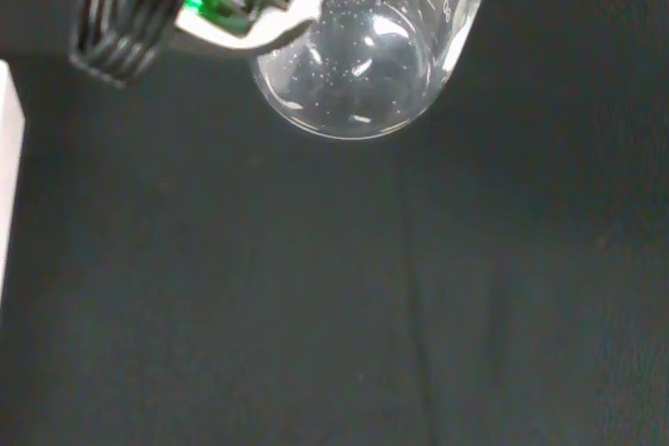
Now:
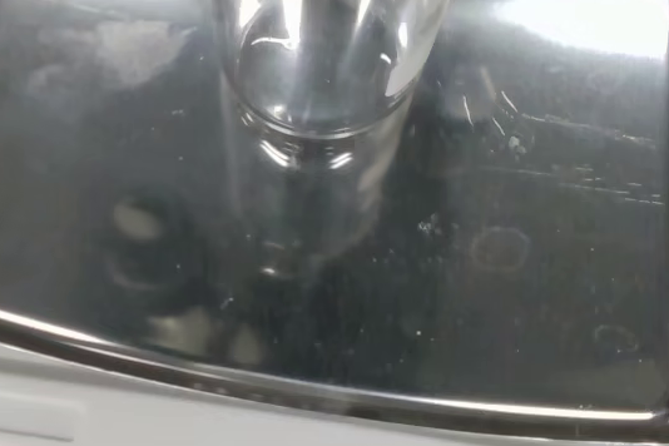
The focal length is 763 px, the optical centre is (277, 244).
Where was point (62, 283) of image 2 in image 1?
out of view
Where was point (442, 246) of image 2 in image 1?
out of view
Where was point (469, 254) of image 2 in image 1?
out of view
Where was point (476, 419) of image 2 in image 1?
out of view
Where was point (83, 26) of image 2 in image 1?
out of view
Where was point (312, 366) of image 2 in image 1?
out of view
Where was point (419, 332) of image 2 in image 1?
out of view
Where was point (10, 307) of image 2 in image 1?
out of view
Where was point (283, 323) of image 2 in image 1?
out of view
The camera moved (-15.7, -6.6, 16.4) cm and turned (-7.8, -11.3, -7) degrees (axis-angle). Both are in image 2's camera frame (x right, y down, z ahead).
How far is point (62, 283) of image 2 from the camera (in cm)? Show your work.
Match in image 1: out of view, so can't triangulate
Depth by eye ~ 16.9 cm
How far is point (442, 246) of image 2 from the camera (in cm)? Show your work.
Match in image 1: out of view, so can't triangulate
Depth by eye ~ 17.3 cm
